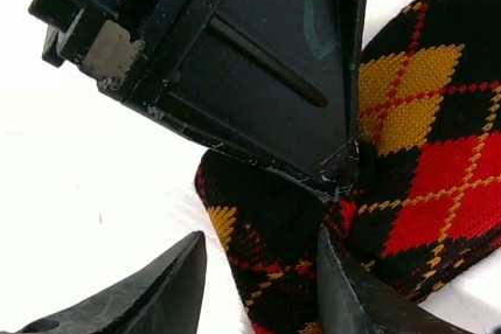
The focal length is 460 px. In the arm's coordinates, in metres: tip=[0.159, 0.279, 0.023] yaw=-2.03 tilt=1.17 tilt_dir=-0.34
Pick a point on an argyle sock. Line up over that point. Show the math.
Argyle sock: at (495, 89)
Spot straight below the gripper: (259, 246)
Error right in the picture ≈ 0.076 m
Error up in the picture ≈ 0.048 m
Picture right, in the arm's axes = (cos(yaw), sin(yaw)) = (cos(-2.03), sin(-2.03)) = (-0.443, -0.896)
Picture up, in the arm's axes = (-sin(yaw), cos(yaw)) = (0.896, -0.443)
Move = error right × picture right + error up × picture up = 0.076 × (-0.443, -0.896) + 0.048 × (0.896, -0.443) = (0.009, -0.089) m
Target = tip + move = (0.159, 0.279) + (0.009, -0.089) = (0.168, 0.190) m
Distance to move = √(0.009² + (-0.089)²) = 0.089 m
Lined up to begin with (within 0.02 m)? 0.089 ≥ 0.02, so no
